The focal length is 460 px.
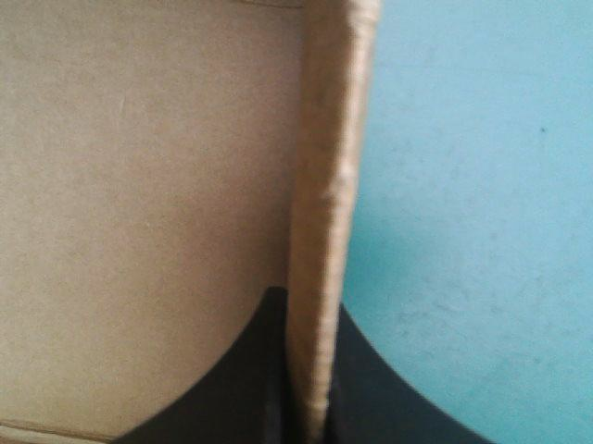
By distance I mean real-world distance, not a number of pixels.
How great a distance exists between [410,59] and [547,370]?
129 millimetres

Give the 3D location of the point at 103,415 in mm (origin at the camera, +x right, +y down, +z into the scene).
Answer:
(-74, 83, 179)

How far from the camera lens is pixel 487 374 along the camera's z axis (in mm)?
179

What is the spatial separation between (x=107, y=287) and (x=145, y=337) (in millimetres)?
24

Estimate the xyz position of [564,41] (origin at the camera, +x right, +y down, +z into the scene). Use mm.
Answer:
(95, -56, 162)

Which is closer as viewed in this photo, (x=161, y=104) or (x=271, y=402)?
(x=271, y=402)

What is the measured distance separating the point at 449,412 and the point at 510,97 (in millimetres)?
122

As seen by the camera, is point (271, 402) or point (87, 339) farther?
point (87, 339)

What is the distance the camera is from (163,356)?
17.5cm

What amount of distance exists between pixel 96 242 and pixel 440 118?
0.132 metres

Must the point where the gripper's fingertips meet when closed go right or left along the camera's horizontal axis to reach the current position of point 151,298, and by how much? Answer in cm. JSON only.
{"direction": "left", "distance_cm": 5.5}

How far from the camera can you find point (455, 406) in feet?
0.593

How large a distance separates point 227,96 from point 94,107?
0.045 m

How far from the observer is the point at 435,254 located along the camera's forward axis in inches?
6.84

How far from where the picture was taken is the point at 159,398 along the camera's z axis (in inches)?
6.95

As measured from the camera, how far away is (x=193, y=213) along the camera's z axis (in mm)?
163

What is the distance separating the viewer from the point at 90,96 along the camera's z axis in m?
0.156

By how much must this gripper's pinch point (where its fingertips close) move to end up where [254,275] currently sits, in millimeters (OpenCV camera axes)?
(-17, -5, 46)

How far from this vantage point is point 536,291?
0.571 feet

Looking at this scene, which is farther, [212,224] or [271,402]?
[212,224]

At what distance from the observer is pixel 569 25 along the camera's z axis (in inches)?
6.36

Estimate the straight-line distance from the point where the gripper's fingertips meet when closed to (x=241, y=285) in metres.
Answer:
0.052

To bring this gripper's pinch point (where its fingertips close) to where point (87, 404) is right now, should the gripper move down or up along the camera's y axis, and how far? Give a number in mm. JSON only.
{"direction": "down", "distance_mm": 47}

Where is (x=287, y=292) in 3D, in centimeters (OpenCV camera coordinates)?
(-0.2, 2.3, 11.6)

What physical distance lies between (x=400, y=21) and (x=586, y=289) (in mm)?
121
